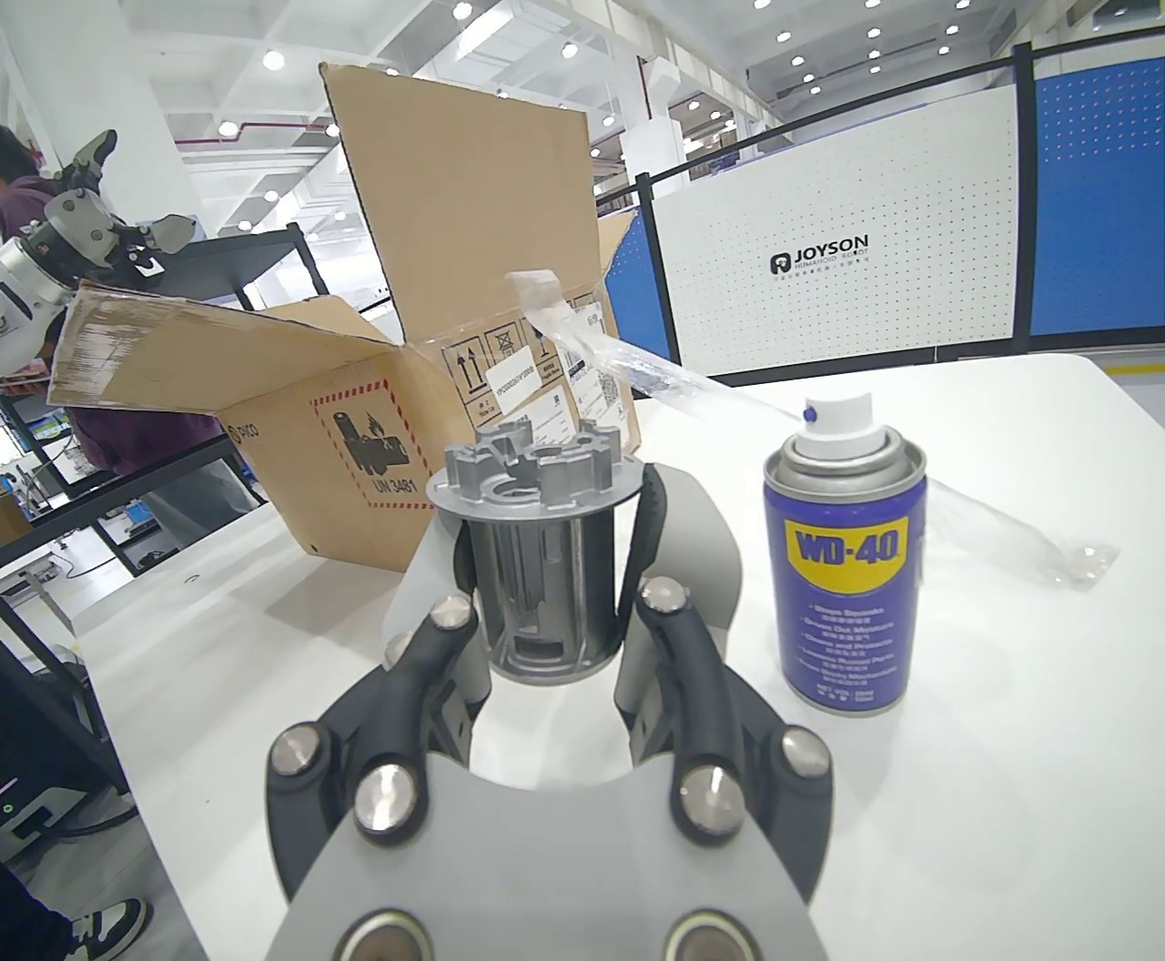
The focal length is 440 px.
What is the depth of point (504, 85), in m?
4.266
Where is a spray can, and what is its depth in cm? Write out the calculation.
Pixel: (843, 485)
Edges: (771, 554), (921, 554)
Size in pixels = 921 - 771 = 150 px
Actual size: about 4.4 cm
Distance from the camera = focal length * actual size / size in pixels = 440 * 4.4 / 150 = 12.9 cm
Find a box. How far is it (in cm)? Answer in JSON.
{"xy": [341, 421], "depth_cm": 28.7}
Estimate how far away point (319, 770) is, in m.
0.066
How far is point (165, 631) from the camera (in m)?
0.404
